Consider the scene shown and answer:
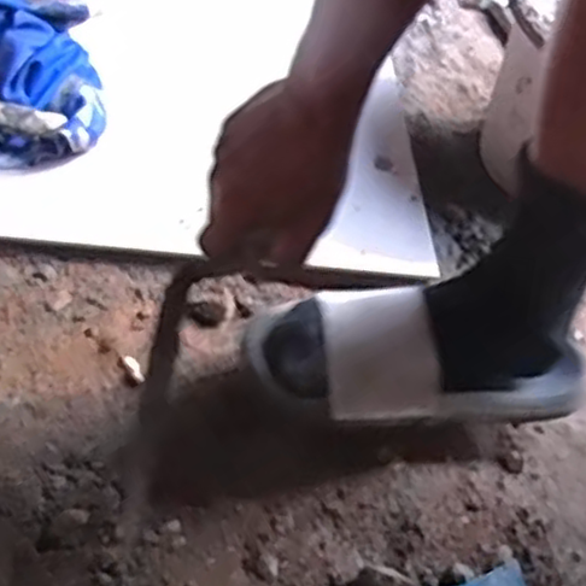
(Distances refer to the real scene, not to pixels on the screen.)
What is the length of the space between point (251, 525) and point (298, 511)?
36 millimetres

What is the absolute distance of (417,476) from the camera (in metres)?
0.649

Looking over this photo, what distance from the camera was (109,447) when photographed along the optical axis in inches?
24.61

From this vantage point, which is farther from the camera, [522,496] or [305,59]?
[522,496]

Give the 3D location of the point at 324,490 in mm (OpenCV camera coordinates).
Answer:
(21, 143, 632)

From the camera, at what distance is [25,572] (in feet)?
1.788

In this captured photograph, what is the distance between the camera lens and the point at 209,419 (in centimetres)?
64.5

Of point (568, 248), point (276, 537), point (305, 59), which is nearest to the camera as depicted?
point (305, 59)

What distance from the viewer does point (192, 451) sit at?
24.65 inches

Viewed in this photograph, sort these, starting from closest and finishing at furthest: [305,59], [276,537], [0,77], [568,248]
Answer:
[305,59], [568,248], [276,537], [0,77]

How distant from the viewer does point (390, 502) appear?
2.080ft

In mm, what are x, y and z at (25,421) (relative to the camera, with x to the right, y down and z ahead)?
(-204, 97, 626)

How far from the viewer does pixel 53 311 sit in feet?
2.260

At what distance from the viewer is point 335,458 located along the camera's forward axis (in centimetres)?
64.8

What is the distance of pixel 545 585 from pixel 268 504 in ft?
0.642

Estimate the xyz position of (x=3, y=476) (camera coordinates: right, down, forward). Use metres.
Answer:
(-0.208, 0.132, 0.592)

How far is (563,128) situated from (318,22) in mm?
153

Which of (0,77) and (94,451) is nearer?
(94,451)

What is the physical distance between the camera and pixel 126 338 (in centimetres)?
68.0

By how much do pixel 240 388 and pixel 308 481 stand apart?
0.087 meters

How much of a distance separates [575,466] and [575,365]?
8.3 cm

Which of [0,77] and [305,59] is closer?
[305,59]

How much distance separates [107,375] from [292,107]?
1.018 feet
